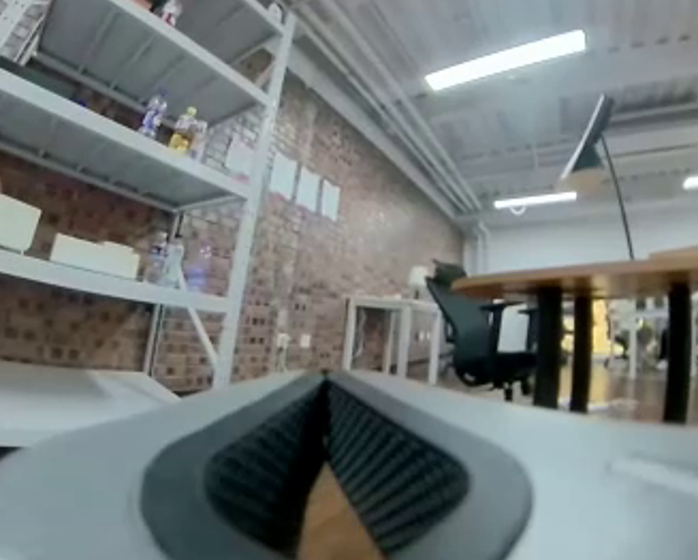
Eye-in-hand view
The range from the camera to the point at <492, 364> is 1598 mm.
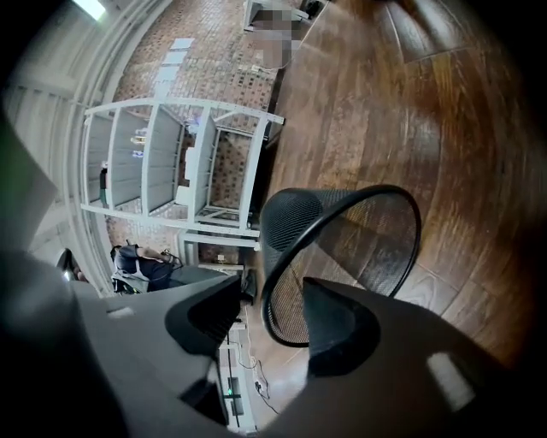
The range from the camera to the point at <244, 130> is 1181 mm.
